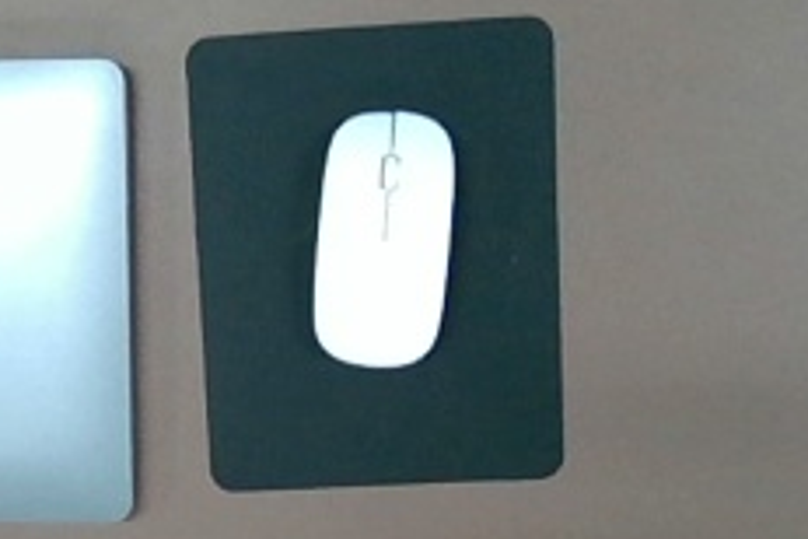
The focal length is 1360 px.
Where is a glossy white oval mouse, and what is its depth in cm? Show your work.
Location: (383, 236)
Edge pixels: (372, 364), (397, 110)
Size in pixels = √((397 − 372)² + (364 − 110)²) = 255 px
Actual size ≈ 11.3 cm
Depth = focal length × actual size ÷ size in pixels = 1360 × 11.3 ÷ 255 = 60.3 cm
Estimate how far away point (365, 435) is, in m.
0.632
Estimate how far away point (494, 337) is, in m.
0.622
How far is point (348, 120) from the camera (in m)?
0.612
